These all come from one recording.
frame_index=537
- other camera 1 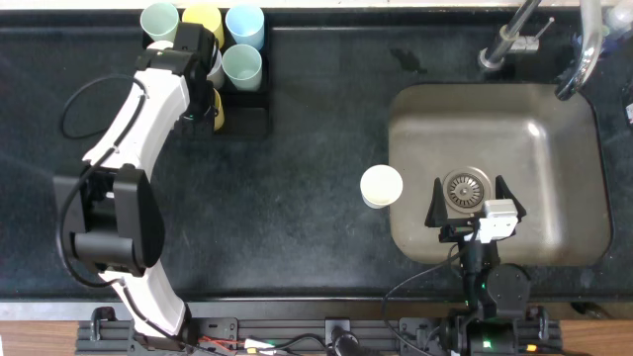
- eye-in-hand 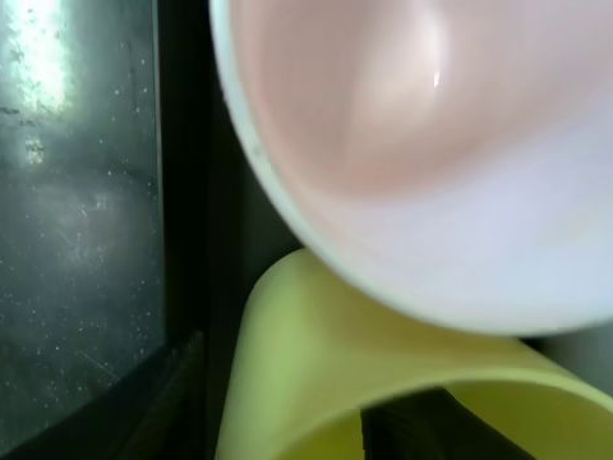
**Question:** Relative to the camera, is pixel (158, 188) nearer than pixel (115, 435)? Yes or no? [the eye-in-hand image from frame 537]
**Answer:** no

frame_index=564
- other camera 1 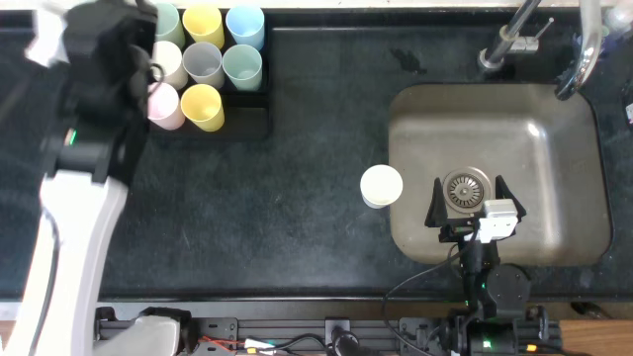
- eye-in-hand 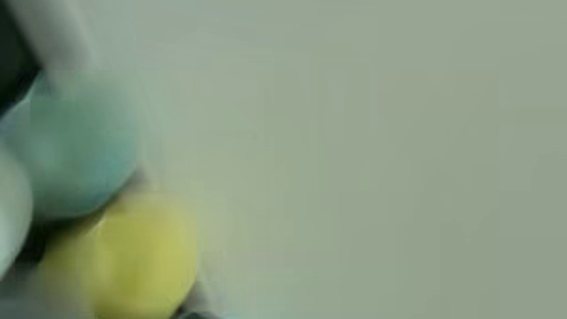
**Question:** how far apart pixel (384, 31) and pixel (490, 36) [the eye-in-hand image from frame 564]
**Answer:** 6.7 centimetres

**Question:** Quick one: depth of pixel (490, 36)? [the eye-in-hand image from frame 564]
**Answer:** 37.3 centimetres

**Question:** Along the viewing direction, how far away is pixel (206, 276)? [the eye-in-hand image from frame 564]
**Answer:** 43.7 centimetres

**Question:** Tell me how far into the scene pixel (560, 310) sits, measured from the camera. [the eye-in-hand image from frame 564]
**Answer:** 38.3 centimetres

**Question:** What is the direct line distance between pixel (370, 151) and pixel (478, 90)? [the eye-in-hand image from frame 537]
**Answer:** 3.2 centimetres

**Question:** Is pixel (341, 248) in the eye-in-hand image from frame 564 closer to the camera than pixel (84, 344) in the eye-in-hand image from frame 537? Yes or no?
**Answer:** no

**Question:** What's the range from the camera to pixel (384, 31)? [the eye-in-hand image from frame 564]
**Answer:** 38.9 centimetres

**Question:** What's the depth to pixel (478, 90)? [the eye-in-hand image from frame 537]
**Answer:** 11.8 centimetres

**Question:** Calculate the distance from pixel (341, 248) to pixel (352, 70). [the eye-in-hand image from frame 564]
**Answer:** 12.0 centimetres

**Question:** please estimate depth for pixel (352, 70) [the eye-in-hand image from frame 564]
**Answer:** 39.8 centimetres

